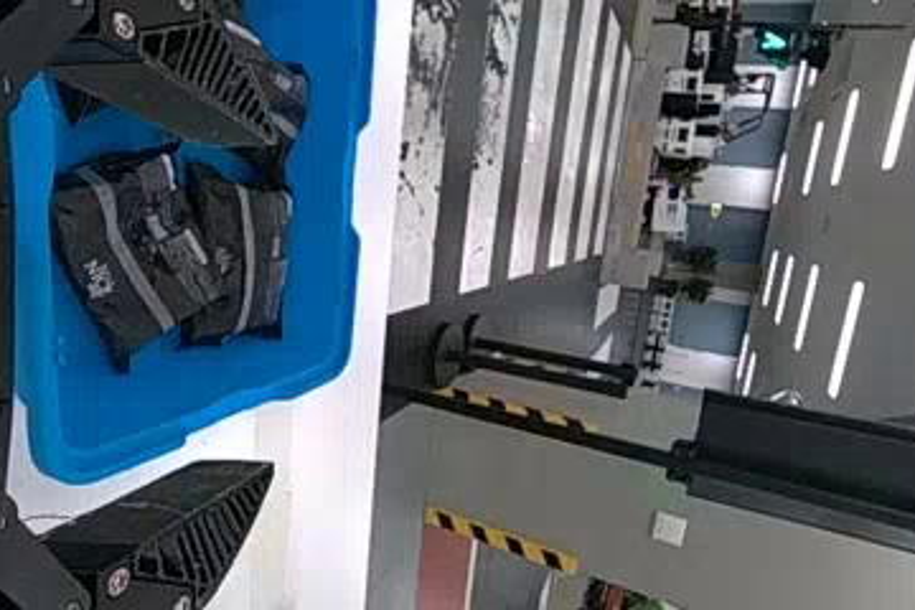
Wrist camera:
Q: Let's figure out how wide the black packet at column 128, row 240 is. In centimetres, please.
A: ~7.4 cm
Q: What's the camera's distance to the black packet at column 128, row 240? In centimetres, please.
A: ~31.8 cm
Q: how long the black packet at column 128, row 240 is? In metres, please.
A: ~0.104 m
